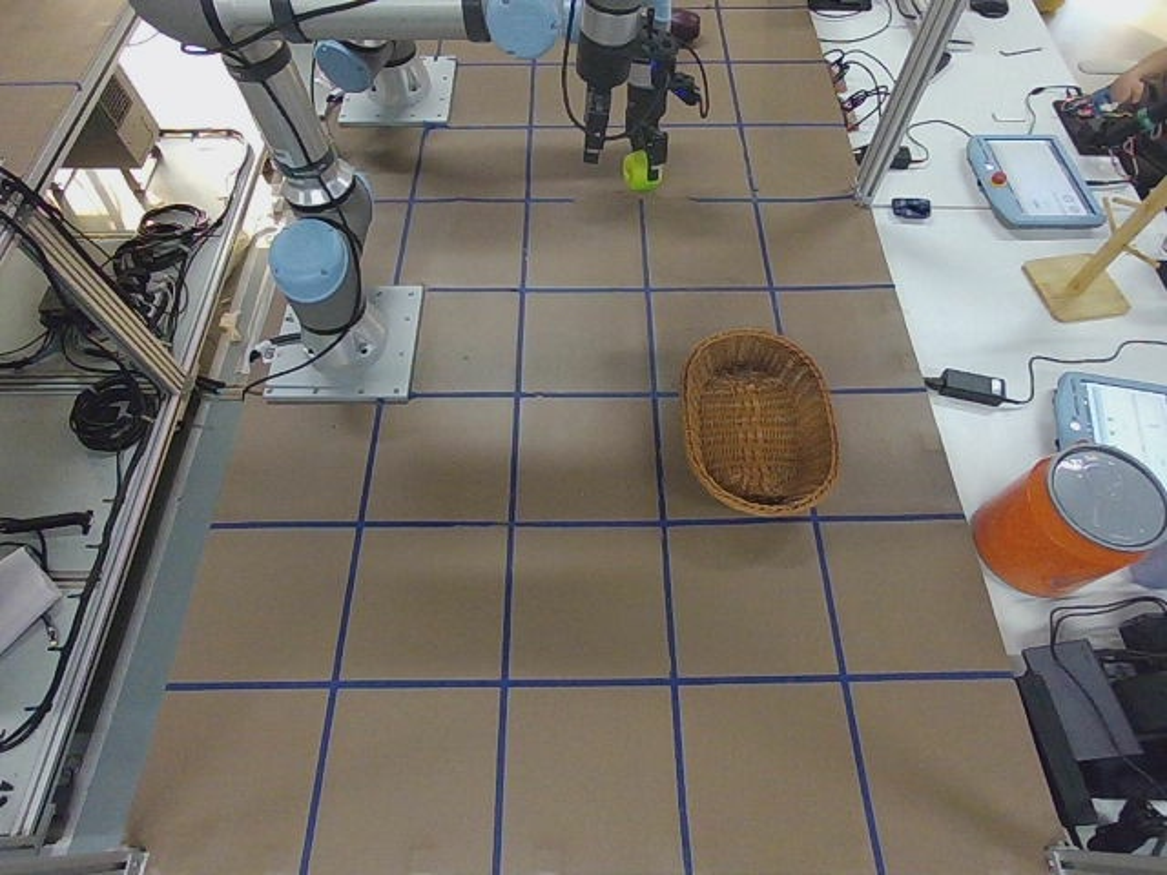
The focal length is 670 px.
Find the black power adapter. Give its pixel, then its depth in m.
(950, 381), 1.261 m
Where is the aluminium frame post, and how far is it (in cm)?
(925, 59), 113.3 cm
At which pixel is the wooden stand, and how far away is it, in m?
(1082, 285), 1.362 m
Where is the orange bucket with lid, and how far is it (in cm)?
(1073, 518), 91.9 cm
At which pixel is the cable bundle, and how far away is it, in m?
(113, 412), 1.988 m
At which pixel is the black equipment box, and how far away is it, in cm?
(1098, 715), 90.2 cm
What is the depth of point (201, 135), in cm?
252.1
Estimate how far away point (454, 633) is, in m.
0.980
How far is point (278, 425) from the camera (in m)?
1.154
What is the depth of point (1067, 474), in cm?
95.6
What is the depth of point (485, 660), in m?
0.962
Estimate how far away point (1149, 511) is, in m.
0.930
